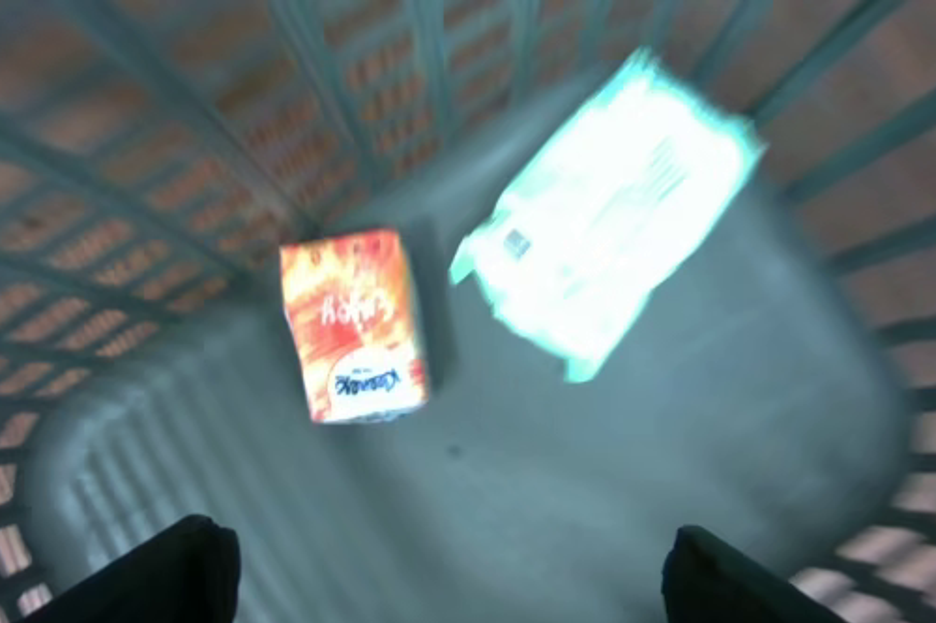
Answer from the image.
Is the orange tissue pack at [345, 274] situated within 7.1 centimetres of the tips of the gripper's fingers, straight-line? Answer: no
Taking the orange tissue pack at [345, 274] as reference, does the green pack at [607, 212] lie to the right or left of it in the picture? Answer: right
